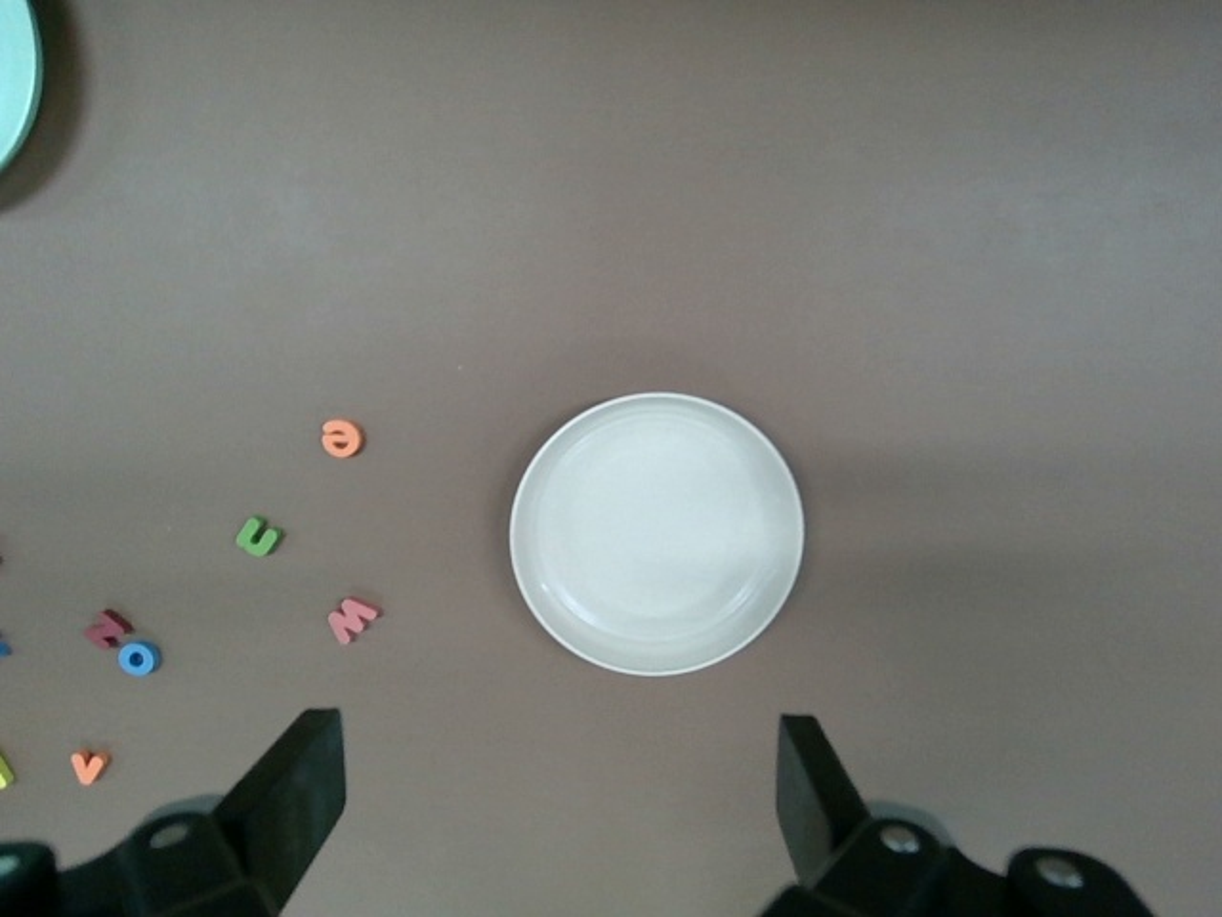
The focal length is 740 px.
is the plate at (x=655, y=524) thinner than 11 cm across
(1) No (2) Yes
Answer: (1)
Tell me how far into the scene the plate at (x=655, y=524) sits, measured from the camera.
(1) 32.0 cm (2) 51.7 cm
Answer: (2)
